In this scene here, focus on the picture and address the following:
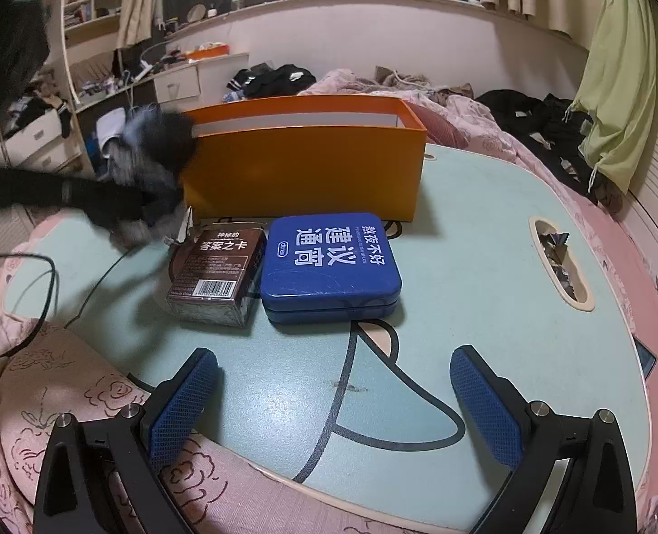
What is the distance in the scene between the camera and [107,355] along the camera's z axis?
114mm

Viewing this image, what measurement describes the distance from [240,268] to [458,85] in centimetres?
133.2

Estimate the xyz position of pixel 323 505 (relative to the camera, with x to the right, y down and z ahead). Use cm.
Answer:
(-0.2, 8.1, 6.9)

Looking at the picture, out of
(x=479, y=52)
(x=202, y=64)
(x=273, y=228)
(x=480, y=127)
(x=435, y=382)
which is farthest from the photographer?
(x=202, y=64)

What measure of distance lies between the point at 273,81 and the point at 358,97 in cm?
117.3

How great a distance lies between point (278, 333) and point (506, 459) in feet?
0.353

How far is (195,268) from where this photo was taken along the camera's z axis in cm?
13.3

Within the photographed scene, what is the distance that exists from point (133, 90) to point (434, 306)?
2.031 meters

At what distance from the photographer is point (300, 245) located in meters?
0.140

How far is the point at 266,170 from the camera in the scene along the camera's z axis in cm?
16.6

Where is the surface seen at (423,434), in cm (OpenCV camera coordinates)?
(3.6, 6.5, 9.0)

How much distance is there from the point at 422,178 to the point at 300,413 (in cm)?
22.2

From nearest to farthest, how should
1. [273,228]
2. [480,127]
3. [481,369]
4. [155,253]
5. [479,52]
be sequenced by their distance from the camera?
[481,369], [273,228], [155,253], [480,127], [479,52]

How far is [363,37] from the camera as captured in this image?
979 mm

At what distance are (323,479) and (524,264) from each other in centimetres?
17.3

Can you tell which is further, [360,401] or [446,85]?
[446,85]

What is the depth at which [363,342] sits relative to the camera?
123 mm

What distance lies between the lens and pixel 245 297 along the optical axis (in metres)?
0.129

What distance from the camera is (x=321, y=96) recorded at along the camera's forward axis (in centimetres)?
23.7

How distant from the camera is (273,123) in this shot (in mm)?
256

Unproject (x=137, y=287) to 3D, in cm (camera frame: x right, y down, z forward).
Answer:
(-12.5, 1.3, 15.2)

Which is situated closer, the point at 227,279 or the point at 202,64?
the point at 227,279

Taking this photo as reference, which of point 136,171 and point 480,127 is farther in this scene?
point 480,127
